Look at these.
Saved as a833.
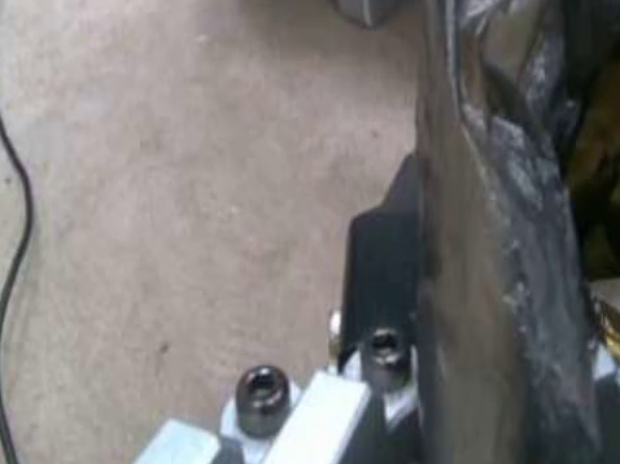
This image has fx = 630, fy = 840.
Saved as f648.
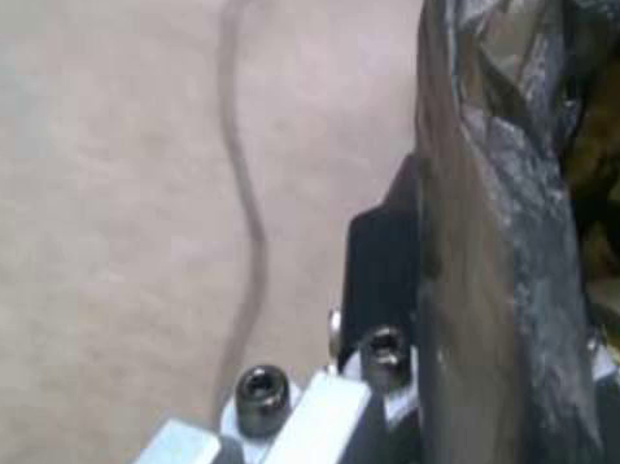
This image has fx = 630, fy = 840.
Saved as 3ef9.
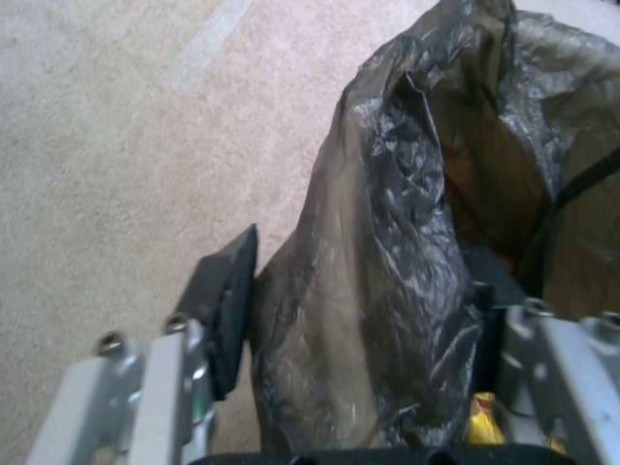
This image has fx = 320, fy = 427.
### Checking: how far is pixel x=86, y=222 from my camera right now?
13.8 inches

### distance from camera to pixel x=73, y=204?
13.8 inches

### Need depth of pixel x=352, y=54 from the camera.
19.9 inches

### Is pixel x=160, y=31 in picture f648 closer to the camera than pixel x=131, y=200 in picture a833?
No

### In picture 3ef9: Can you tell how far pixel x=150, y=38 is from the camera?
16.7 inches

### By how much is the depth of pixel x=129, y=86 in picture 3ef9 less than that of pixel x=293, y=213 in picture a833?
7.3 inches

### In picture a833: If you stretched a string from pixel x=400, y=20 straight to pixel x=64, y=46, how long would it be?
15.5 inches

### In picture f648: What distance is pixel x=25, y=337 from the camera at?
24.2 inches

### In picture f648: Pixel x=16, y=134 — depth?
32.2 inches

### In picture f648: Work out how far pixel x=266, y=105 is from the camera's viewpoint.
33.8 inches

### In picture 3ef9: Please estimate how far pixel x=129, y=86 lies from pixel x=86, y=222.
5.6 inches

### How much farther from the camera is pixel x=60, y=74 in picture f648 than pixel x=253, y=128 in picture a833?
9.8 inches

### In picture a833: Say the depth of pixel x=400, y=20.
29.7 inches

